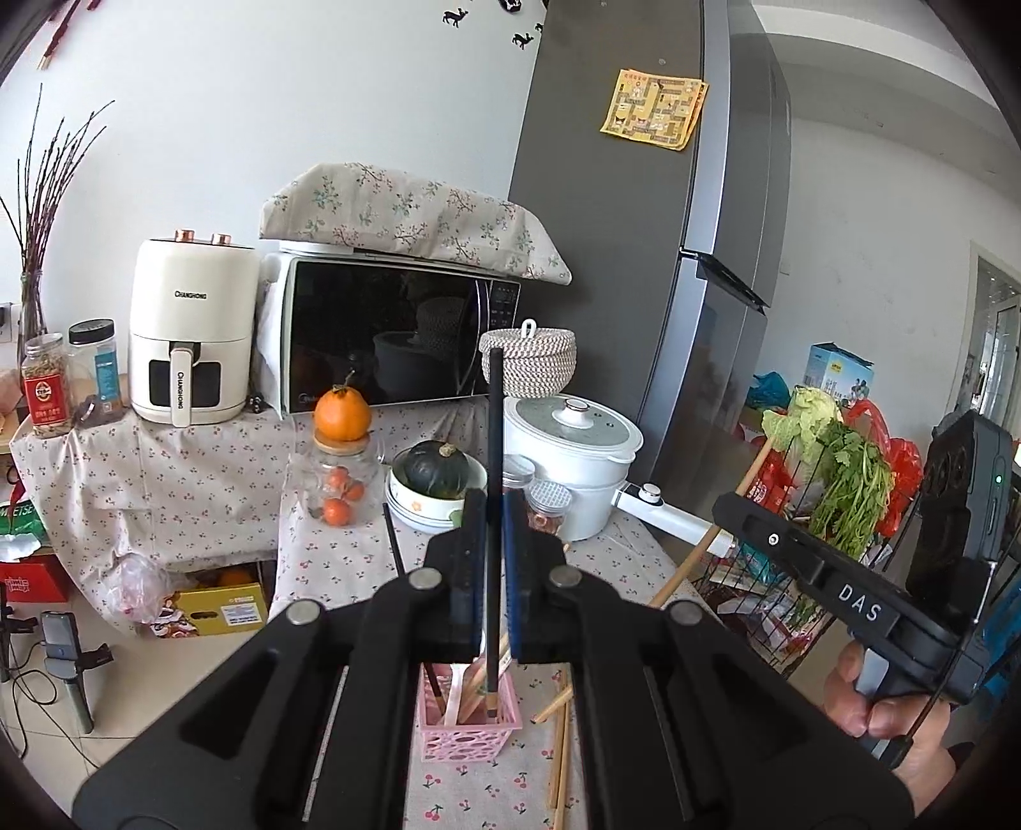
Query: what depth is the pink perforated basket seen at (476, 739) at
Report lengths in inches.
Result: ~8.7 inches
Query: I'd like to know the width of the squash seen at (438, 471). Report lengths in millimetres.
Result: ~101 millimetres
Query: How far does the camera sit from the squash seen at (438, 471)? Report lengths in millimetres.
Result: ~558 millimetres
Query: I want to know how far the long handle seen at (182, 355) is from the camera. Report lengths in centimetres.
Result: ~41.4 centimetres
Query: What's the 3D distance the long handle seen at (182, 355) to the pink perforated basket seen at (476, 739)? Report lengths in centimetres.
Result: ~56.1 centimetres
